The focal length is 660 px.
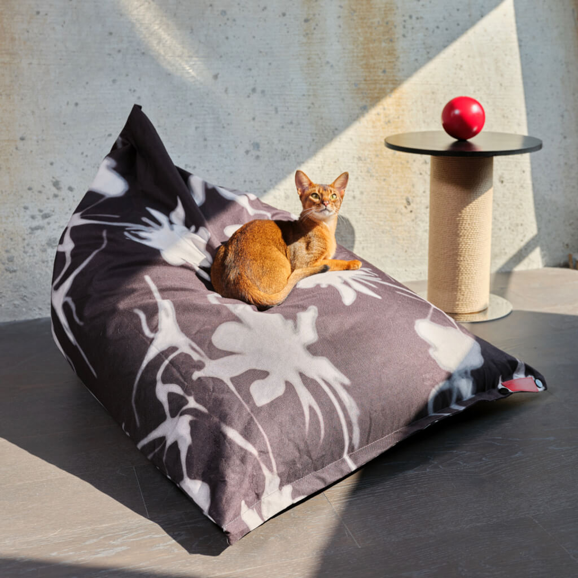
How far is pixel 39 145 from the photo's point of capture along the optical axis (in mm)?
3076

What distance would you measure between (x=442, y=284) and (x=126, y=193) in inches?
59.1

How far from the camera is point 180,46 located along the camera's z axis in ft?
10.3

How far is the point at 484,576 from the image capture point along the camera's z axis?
1500mm

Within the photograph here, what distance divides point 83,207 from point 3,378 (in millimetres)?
763

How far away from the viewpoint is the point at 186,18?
123 inches

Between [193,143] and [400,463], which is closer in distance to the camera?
[400,463]

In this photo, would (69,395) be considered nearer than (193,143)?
Yes

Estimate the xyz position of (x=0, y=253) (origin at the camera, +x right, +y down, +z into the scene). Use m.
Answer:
(-1.36, -0.17, 3.14)

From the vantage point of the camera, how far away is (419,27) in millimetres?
3379

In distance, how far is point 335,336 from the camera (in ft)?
6.47

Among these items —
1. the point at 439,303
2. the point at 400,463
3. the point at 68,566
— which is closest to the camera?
the point at 68,566

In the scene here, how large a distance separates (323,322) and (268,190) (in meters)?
1.55

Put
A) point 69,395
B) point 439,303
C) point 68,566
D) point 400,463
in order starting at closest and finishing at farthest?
point 68,566 → point 400,463 → point 69,395 → point 439,303

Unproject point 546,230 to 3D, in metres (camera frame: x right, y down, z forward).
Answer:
(1.47, -0.33, 3.79)

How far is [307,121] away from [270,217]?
940 millimetres

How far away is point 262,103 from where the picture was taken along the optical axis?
3.29 metres

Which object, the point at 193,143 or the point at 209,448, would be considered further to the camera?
the point at 193,143

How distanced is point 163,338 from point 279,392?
0.39 meters

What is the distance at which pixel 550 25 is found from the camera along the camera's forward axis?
353 centimetres

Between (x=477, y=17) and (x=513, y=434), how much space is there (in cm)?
233

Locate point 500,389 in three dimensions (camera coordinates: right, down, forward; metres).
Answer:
(0.68, 0.32, 2.13)

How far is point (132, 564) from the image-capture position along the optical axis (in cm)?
155
